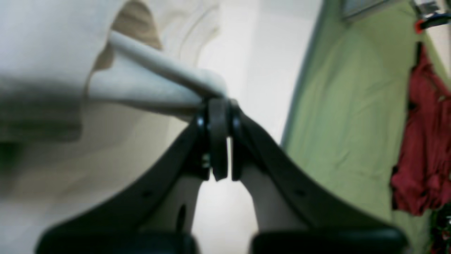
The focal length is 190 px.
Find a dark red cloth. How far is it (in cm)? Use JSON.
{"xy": [422, 141], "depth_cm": 53.2}
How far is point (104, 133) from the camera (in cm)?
17.5
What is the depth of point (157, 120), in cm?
19.6
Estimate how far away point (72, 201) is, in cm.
16.5
